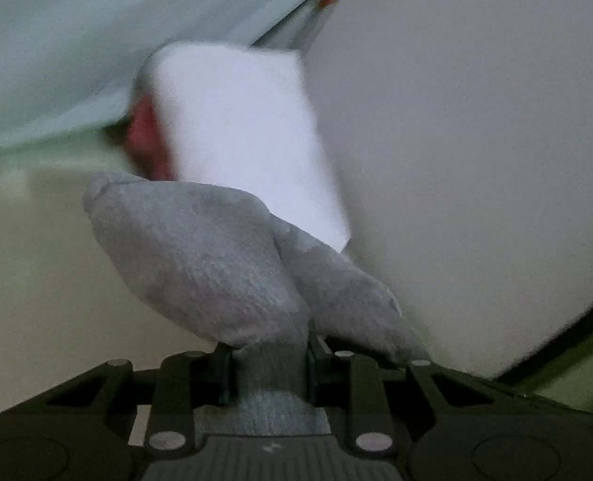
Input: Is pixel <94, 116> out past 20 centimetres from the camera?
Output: Yes
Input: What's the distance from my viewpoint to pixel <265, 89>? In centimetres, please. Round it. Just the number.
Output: 42
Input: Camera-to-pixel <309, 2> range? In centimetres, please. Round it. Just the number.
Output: 46
